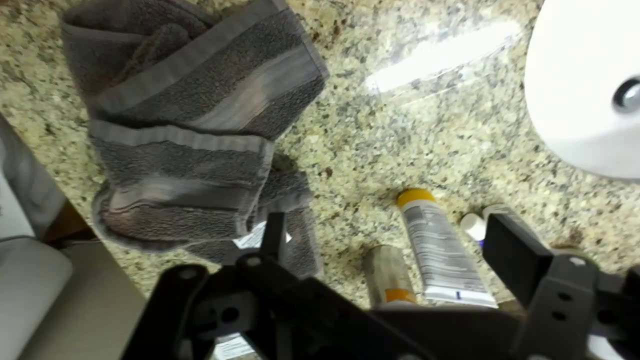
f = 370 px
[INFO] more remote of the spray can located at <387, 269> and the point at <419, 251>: the spray can located at <387, 269>
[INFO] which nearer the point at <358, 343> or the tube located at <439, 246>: the point at <358, 343>
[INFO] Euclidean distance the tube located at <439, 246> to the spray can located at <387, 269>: 9.7 cm
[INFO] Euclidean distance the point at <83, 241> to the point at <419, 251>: 154.0 cm
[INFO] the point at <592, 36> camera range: 35.6 cm
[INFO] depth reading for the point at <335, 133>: 40.4 cm
